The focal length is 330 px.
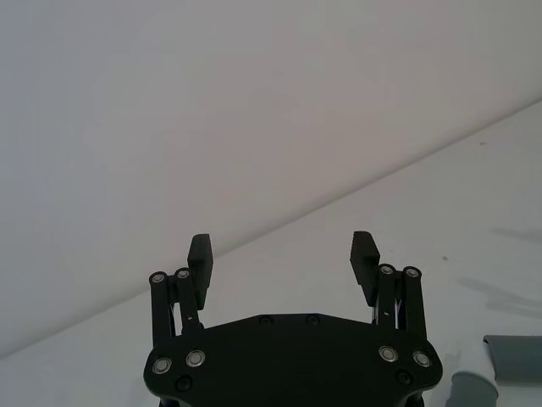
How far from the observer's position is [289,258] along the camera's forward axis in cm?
30.6

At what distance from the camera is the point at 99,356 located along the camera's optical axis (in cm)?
26.6

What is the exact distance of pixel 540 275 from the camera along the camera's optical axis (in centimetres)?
25.2

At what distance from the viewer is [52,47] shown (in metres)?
0.221

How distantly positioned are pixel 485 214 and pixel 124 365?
353mm

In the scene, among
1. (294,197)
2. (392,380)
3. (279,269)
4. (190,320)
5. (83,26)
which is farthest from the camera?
(294,197)

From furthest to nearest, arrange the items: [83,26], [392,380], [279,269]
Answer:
[279,269]
[83,26]
[392,380]

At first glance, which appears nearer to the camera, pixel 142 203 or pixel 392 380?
pixel 392 380

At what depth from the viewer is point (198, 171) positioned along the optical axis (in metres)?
0.316

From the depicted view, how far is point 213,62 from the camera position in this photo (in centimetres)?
28.1

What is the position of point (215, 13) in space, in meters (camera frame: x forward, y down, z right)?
(0.265, -0.153, -0.044)

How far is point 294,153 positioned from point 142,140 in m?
0.165

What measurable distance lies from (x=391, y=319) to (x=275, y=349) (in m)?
0.043

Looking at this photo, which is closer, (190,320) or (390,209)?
(190,320)

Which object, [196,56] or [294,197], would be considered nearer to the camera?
[196,56]

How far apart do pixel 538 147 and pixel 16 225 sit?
59.2 centimetres

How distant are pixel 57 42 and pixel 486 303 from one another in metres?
0.348

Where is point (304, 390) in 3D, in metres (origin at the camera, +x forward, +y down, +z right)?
(0.075, 0.042, 0.008)

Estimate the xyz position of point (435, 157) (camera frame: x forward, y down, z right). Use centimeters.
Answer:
(44.6, -6.4, 22.3)

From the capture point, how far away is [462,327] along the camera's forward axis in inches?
8.76

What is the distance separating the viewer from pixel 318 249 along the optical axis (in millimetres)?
311

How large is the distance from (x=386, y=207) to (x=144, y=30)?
278 mm

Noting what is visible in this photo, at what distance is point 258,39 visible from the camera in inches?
11.58
